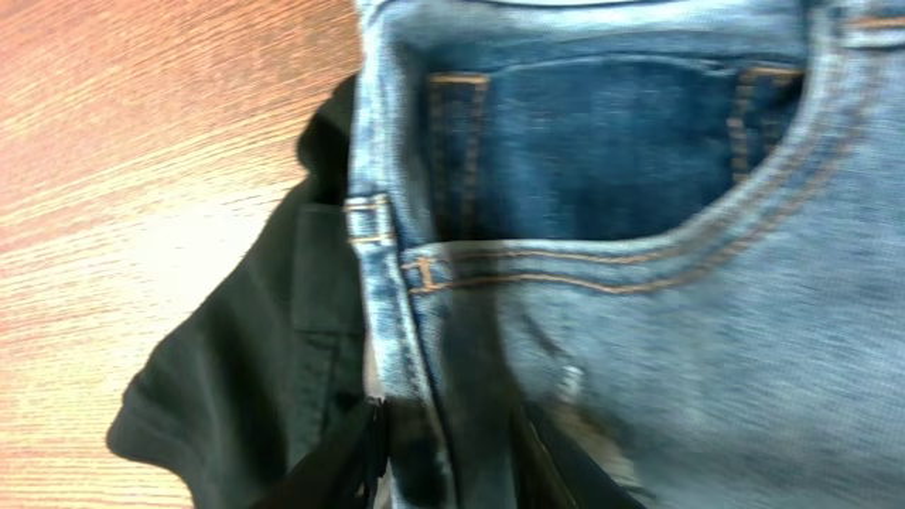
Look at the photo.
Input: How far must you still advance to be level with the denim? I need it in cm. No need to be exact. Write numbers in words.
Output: Two centimetres.
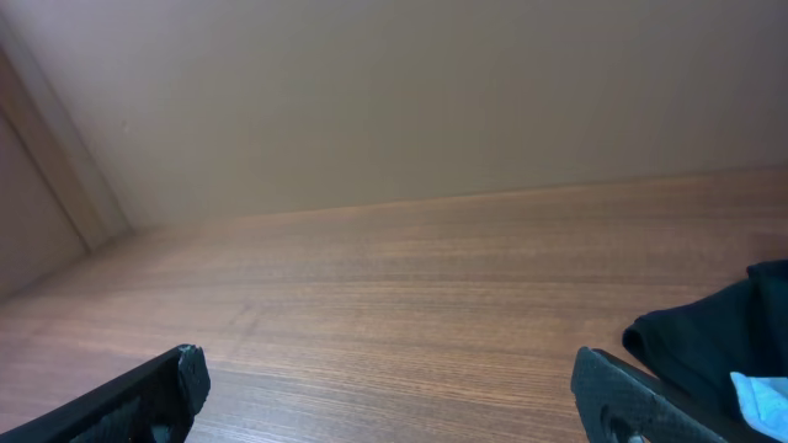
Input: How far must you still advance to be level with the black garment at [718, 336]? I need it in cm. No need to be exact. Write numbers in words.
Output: Fifteen centimetres.
